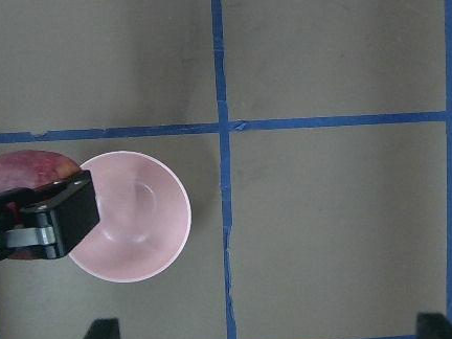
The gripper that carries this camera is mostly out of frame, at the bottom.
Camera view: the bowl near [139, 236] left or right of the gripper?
Left.
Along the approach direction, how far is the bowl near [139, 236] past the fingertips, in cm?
Roughly 33.0 cm.
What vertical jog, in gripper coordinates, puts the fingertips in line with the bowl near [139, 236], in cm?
Down: 6.4 cm.
